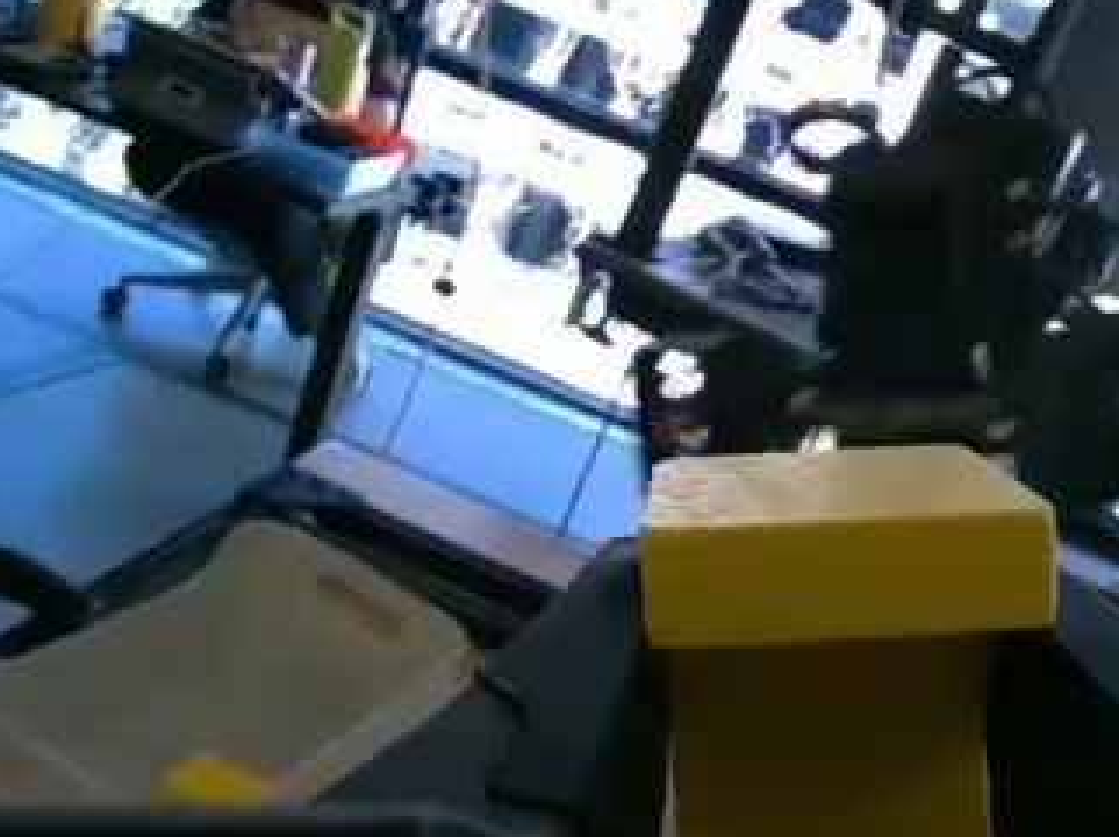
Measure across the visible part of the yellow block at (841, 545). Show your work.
Real size ~ 3.0 cm
Edges: (642, 557), (1053, 534)
Apparent size = sqrt((1053 - 642)**2 + (557 - 534)**2) = 412 px
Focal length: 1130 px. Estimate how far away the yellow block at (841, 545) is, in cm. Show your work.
Distance = focal length * real size / apparent size = 1130 * 3.0 / 412 = 8.2 cm
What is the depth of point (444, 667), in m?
0.54
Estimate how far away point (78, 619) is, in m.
0.54
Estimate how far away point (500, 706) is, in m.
0.07
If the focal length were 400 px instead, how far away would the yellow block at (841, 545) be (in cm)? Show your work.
Distance = focal length * real size / apparent size = 400 * 3.0 / 412 = 2.9 cm
